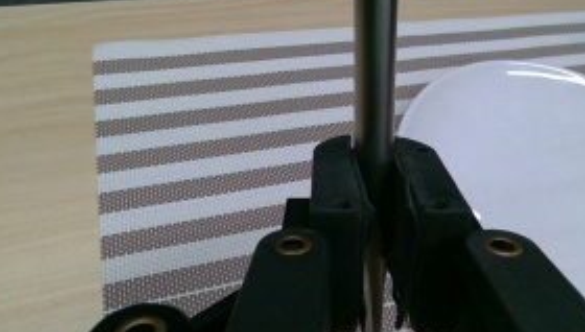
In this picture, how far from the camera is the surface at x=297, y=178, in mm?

234

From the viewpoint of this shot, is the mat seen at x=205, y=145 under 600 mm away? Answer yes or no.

yes

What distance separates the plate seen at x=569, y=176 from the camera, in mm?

243

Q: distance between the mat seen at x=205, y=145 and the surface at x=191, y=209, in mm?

39

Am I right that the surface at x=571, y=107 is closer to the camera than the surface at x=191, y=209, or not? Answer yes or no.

no

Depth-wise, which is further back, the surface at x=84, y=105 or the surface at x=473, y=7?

surface at x=473, y=7

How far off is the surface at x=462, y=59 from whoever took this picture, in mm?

301

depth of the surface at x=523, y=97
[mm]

270

